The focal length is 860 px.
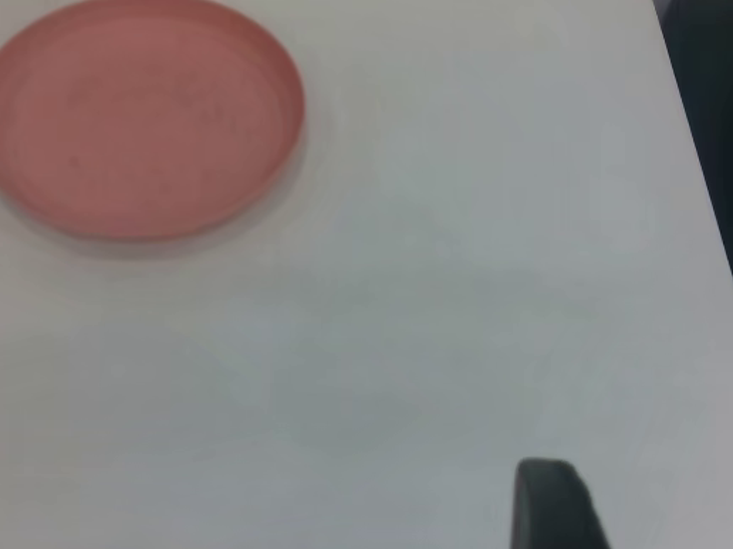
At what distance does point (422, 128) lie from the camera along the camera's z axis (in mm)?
570

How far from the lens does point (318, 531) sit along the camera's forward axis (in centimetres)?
42.0

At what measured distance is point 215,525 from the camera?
417 millimetres

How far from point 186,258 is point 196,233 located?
18 mm

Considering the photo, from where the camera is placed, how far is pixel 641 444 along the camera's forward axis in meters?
0.460

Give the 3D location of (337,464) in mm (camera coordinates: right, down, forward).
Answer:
(-15, 98, 439)

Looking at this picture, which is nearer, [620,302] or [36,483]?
[36,483]

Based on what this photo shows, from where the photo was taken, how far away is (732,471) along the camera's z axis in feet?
1.495

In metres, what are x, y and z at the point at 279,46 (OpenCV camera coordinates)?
(-0.058, -0.151, 0.577)

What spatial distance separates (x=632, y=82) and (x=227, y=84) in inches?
10.84

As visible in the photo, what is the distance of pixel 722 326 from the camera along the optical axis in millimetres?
505

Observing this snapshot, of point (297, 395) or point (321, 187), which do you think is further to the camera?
point (321, 187)

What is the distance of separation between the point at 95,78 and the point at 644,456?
0.405 m

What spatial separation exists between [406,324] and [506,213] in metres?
0.103

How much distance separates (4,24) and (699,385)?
0.499 meters

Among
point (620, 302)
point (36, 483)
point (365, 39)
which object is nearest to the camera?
point (36, 483)

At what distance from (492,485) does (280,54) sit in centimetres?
31.2

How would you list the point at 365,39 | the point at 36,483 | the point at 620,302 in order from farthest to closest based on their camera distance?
the point at 365,39, the point at 620,302, the point at 36,483

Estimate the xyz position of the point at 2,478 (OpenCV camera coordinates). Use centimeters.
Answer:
(-18.0, 10.1, 42.2)

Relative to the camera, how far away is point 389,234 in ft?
1.713

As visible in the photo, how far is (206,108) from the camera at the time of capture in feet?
1.838

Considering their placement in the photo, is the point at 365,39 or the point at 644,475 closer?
the point at 644,475

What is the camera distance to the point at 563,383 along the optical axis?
476 mm
